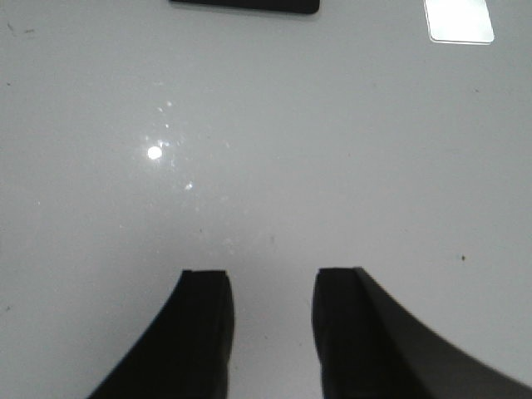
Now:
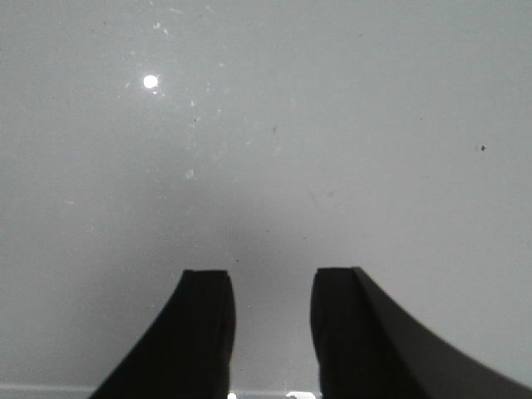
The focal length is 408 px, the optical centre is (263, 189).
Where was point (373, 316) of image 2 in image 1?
on the gripper
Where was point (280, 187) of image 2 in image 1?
[278, 296]
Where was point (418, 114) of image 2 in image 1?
[403, 226]
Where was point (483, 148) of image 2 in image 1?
[464, 259]
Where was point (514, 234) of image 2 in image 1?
[497, 345]
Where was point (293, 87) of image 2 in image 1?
[290, 200]
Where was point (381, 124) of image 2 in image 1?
[370, 235]
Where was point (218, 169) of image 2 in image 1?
hidden
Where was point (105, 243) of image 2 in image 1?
[112, 352]
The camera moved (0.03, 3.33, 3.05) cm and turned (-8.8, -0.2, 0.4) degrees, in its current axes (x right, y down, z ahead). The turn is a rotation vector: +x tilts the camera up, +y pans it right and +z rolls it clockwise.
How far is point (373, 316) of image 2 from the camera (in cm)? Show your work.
Same point in image 1: it moves with the camera, so can't triangulate
Depth: about 8.4 cm
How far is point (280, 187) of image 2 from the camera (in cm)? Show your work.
Same point in image 1: (278, 296)
Lens distortion: small
Corrected for the turn = (278, 296) rotated by (8.8, 0.2, -0.4) degrees = (280, 231)
Parallax in y = 231 - 187 = 44 px
Pixels from centre = 231 - 189 = 42 px
Depth = (focal length * move down - pixels from centre * move ahead) / parallax = (408 * 3.33 - 42 * 3.05) / 44 = (1358.64 - 128.1) / 44 = 1230.54 / 44 = 28.0 cm
